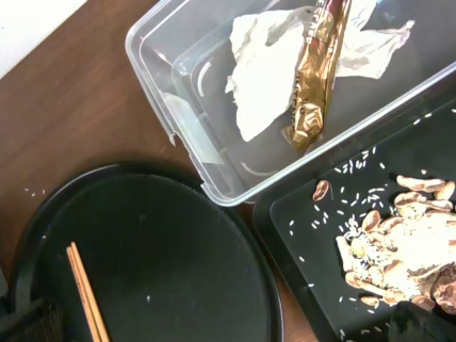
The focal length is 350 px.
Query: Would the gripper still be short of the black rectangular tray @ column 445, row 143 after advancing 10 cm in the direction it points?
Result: yes
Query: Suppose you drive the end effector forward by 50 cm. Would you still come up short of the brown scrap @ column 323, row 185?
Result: no
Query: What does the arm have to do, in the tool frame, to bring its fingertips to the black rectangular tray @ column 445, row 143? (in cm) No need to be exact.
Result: Move 20 cm right, 2 cm down and 24 cm forward.
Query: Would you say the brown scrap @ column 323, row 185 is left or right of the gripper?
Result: Right, judging by the image.
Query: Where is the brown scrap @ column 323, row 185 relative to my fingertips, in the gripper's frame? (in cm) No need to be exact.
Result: Measured from the fingertips in the gripper's own frame, the brown scrap @ column 323, row 185 lies 10 cm right, 7 cm down and 25 cm forward.
